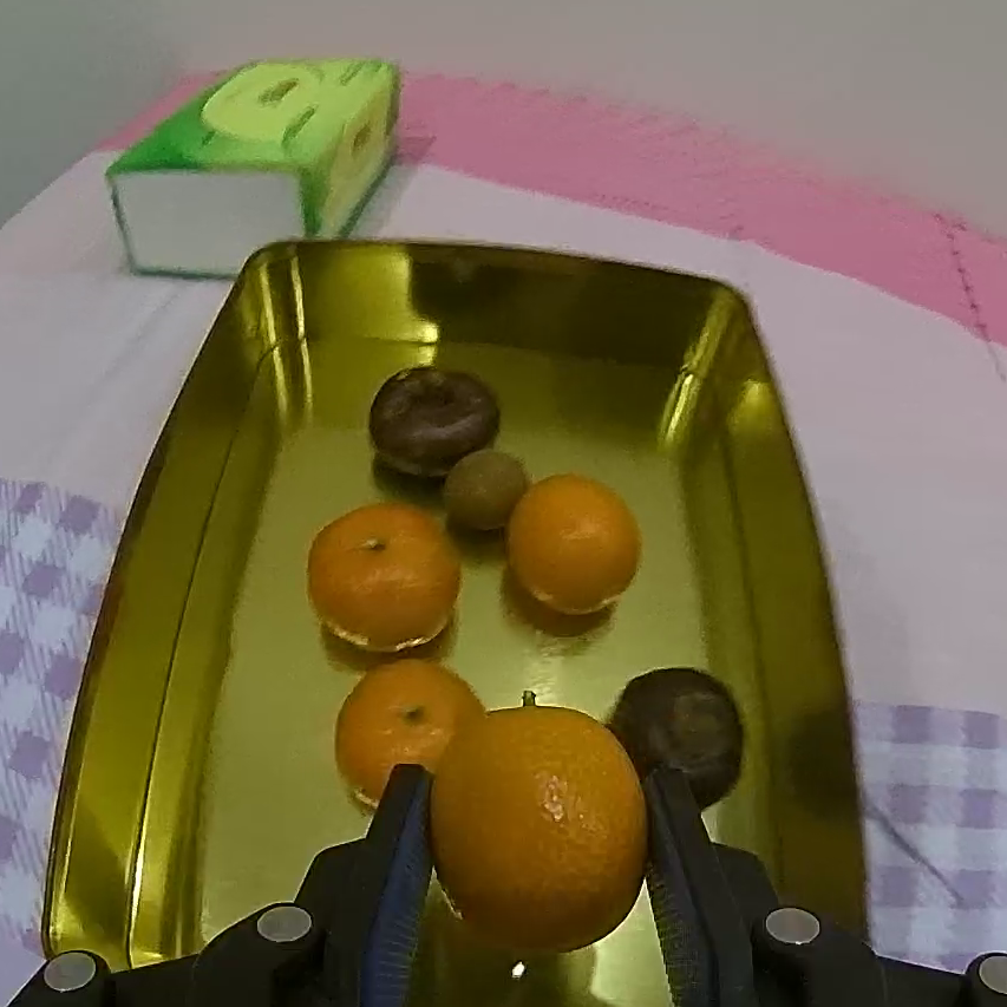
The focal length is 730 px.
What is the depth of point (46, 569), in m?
0.202
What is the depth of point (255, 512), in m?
0.223
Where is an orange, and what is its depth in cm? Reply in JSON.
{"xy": [541, 834], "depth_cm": 9.5}
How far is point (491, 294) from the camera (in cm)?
24.6
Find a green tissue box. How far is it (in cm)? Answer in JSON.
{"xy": [285, 146], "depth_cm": 23.5}
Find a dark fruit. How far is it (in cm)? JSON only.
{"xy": [679, 717], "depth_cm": 18.1}
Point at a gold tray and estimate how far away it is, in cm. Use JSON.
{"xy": [200, 791], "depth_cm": 17.9}
